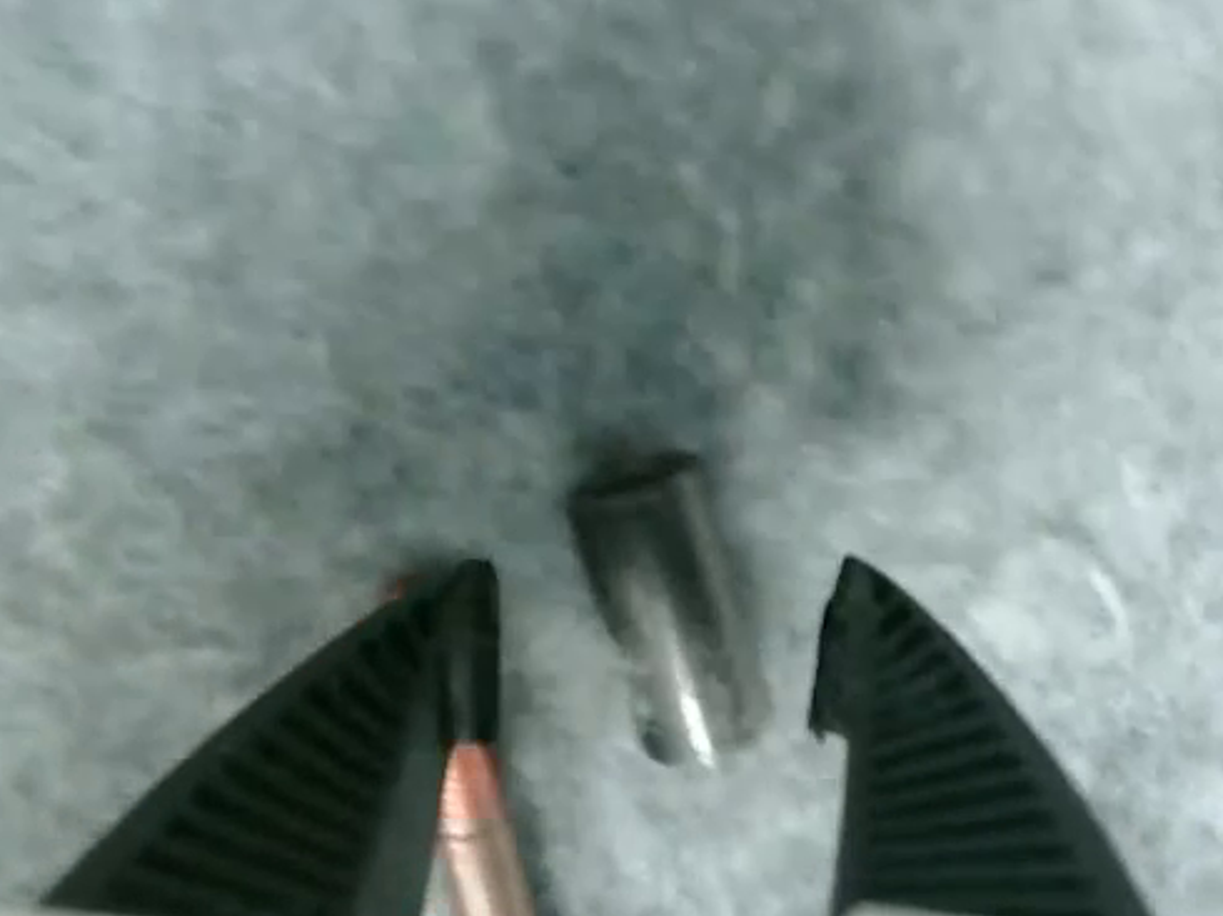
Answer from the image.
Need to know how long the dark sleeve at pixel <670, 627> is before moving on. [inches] 1.4 inches
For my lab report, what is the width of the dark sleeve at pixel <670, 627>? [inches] 0.7 inches
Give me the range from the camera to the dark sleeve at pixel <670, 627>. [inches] 5.3 inches
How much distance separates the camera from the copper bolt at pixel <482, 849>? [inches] 5.3 inches
